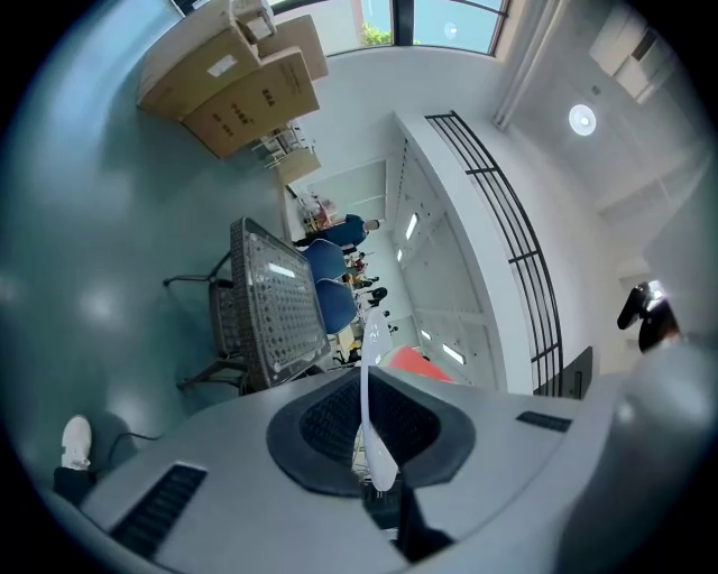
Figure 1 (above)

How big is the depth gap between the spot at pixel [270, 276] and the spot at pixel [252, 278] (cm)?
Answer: 12 centimetres.
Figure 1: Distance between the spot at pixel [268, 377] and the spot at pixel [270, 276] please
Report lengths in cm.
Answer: 39 centimetres.
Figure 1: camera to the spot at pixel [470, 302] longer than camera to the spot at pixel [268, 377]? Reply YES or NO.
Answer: YES.
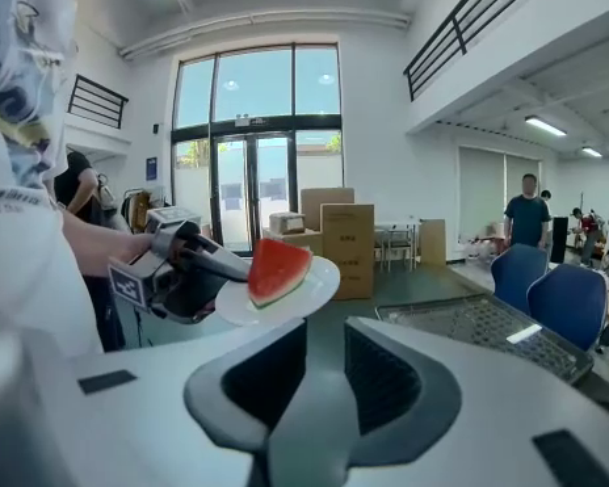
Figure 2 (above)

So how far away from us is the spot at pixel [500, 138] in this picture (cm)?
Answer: 285 centimetres.
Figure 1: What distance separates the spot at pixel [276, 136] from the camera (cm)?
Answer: 178 centimetres.
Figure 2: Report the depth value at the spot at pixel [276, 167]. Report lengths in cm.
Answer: 369 centimetres.
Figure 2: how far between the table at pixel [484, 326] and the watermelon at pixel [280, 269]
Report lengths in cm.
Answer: 84 centimetres.
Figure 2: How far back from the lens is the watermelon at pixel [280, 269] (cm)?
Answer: 23 centimetres.
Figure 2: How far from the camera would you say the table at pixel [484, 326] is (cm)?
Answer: 56 centimetres.
